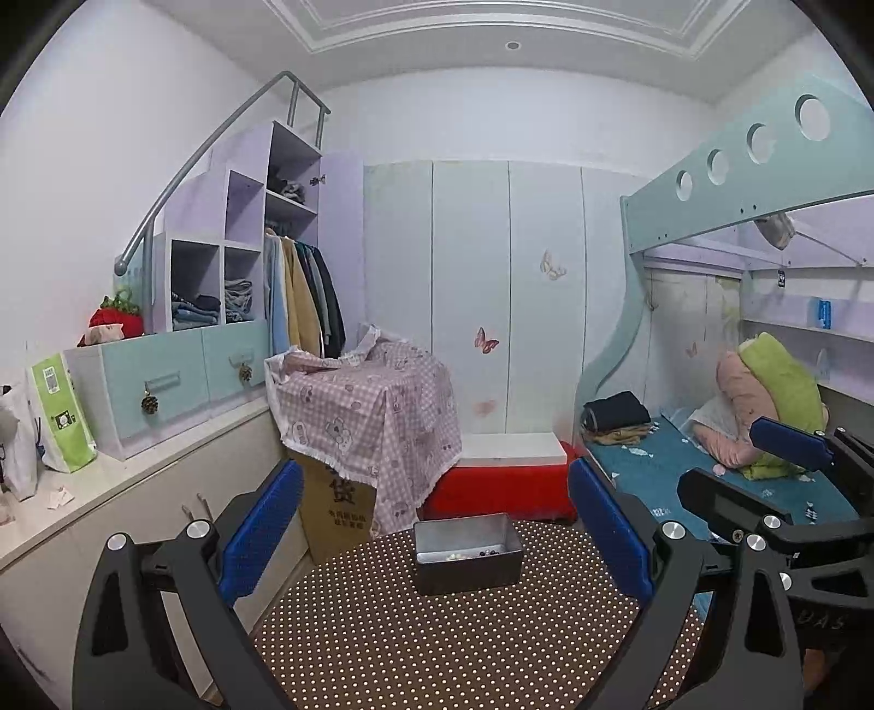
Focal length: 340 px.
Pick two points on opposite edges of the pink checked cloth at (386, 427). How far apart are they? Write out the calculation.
Physical size: about 72.8 cm
Endpoints: (314, 355), (438, 479)
Size in the image = sqrt((438 - 314)^2 + (479 - 355)^2) = 175 px
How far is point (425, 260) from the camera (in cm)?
168.9
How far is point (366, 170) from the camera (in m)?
1.631
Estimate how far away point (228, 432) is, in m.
0.872
